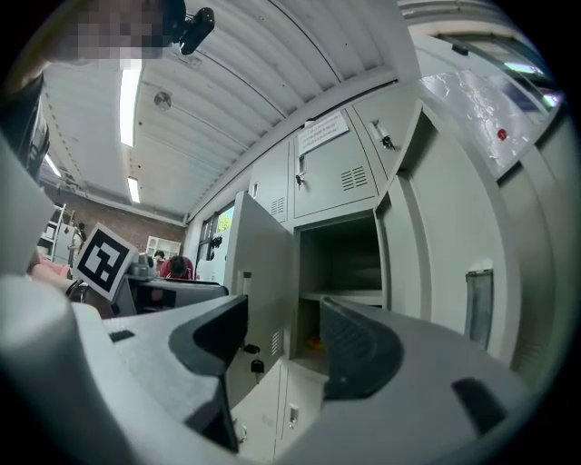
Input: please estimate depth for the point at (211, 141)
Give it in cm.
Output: 160.6 centimeters
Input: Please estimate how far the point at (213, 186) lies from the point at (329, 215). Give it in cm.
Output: 279.4 centimeters
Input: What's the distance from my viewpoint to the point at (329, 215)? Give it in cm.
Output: 37.0 centimeters
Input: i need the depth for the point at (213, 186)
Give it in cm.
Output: 253.5 centimeters
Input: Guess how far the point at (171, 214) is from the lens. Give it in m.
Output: 3.632 meters
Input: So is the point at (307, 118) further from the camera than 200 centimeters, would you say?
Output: no
